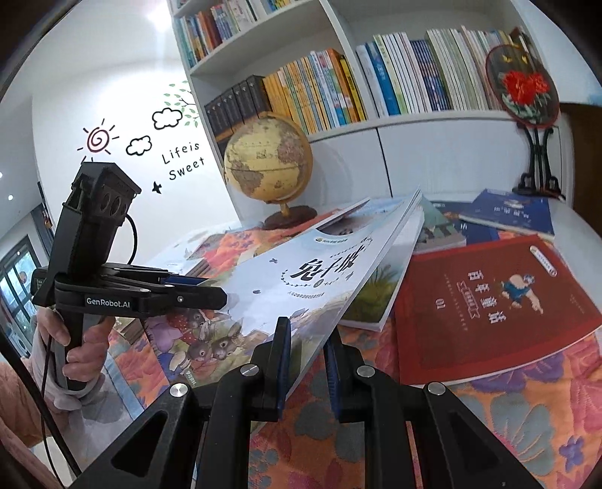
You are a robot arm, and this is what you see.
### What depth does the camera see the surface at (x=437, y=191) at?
Approximately 45.7 cm.

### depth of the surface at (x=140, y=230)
138.2 cm.

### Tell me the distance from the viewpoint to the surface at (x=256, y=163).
40.9 cm, roughly.

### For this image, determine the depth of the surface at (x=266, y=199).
It's 49.5 cm away.

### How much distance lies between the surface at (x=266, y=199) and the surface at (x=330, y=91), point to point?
That's roughly 33.3 cm.

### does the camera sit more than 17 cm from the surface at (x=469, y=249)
yep

